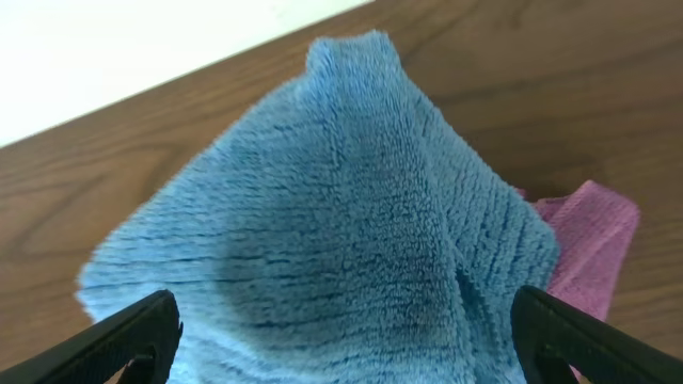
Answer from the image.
[request] how far is it the surface at <625, 159> to the surface at <45, 77>
Answer in centimetres. Tell me briefly.
[reply] Somewhere around 41.5 centimeters.
[request] In this photo, does the surface at <268, 173> lie less than 30 centimeters from the point the shot was taken from? (yes/no)
[reply] Yes.
[request] For my depth test, please say which of the surface at <95, 127> and the surface at <625, 159> is the farther object. Tell me briefly.
[reply] Probably the surface at <95, 127>.
[request] Would the surface at <149, 289> be more than 9 centimeters from the camera in this shot? (yes/no)
[reply] Yes.
[request] Judging by depth only, is the surface at <587, 79> nearer to the viewer than the surface at <149, 332>? (yes/no)
[reply] No.
[request] How far from the surface at <587, 79> is the surface at <149, 332>, in centimetres? Tell me briefly.
[reply] It's about 24.0 centimeters.
